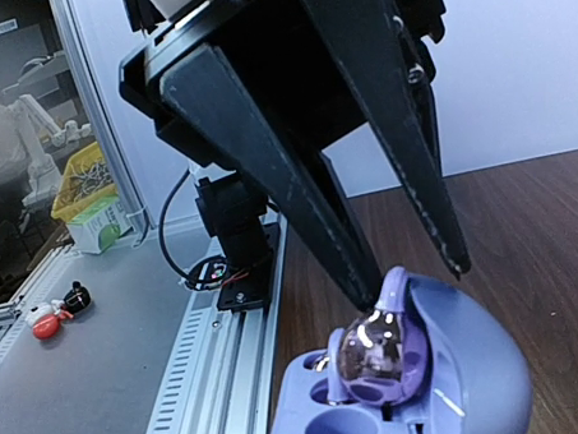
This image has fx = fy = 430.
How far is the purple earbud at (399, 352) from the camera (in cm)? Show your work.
Real size ≈ 1.6 cm
Opposite edges: (361, 318), (424, 374)
Size in the image = √((424 − 361)² + (374 − 318)²) = 84 px
Depth = focal length × real size ÷ size in the image = 430 × 1.6 ÷ 84 = 8.2 cm
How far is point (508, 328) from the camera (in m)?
0.392
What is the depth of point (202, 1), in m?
0.109
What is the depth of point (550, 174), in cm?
63.6
